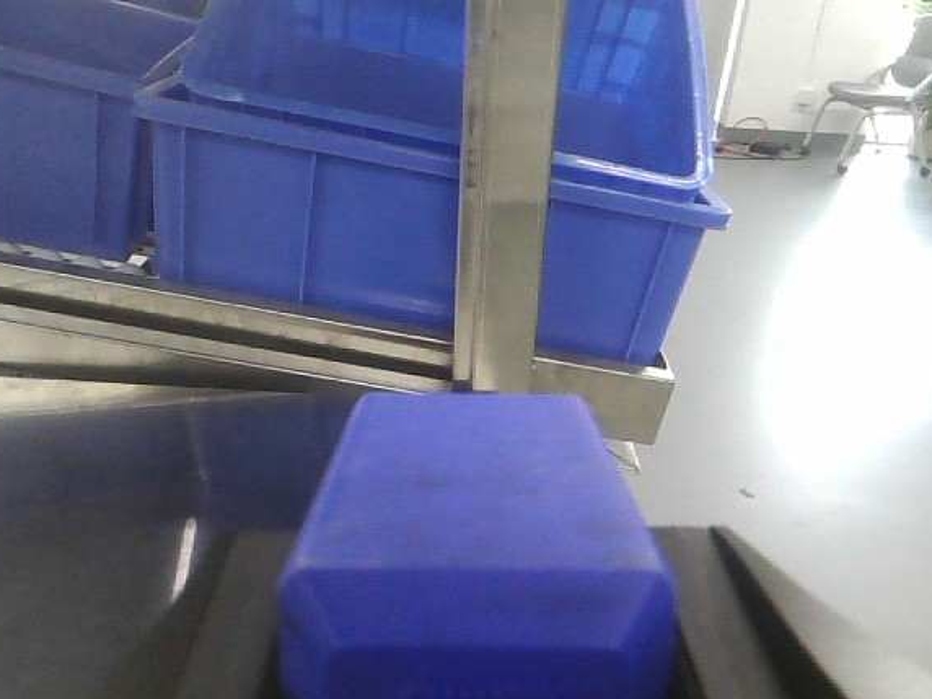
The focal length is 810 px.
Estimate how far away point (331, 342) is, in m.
0.678
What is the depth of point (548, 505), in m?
0.096
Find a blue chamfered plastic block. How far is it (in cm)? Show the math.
Location: (478, 587)
Opposite edges: (281, 588), (673, 588)
Size in pixels = 673 - 281 = 392 px
Real size ≈ 3.9 cm
Distance = focal length * real size / size in pixels = 810 * 3.9 / 392 = 8.1 cm
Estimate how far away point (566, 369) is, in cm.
68.9
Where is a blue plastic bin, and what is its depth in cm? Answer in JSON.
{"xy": [51, 147], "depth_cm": 68.1}
